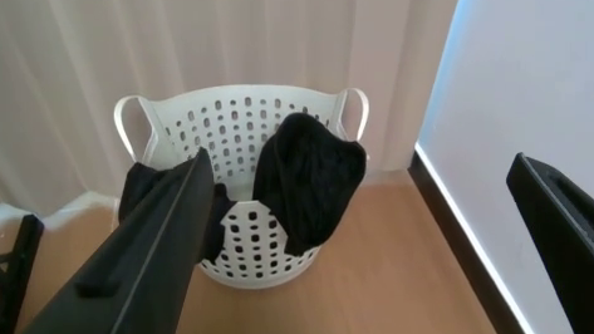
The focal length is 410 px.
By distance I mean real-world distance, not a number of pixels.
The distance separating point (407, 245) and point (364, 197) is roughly 19.2 cm.
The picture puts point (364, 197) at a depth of 114.1 cm.
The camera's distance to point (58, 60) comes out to 81.2 cm.
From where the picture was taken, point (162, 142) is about 86.9 cm away.
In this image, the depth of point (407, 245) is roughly 101.4 cm.
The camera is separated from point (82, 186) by 109.6 cm.
